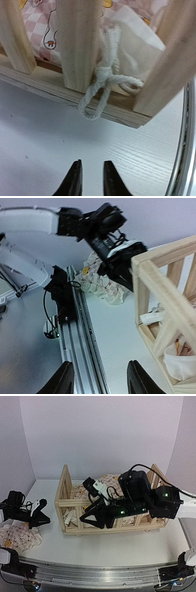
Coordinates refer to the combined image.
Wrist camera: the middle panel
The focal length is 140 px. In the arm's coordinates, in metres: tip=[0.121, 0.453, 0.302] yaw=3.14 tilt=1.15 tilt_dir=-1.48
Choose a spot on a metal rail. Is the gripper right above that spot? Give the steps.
Metal rail: at (80, 333)
Where the gripper would land: (124, 384)
Error right in the picture ≈ -0.133 m
Error up in the picture ≈ 0.173 m
Picture right, in the arm's axes = (cos(yaw), sin(yaw)) = (cos(3.14), sin(3.14)) = (-1.000, 0.002)
Picture up, in the arm's axes = (-sin(yaw), cos(yaw)) = (-0.002, -1.000)
Move = error right * picture right + error up * picture up = -0.133 * (-1.000, 0.002) + 0.173 * (-0.002, -1.000) = (0.133, -0.173) m
Target = tip + move = (0.121, 0.453) + (0.133, -0.173) = (0.254, 0.280) m
Distance to move = sqrt(0.133^2 + (-0.173)^2) = 0.218 m
Lined up (within 0.02 m)? 0.218 >= 0.02, so no
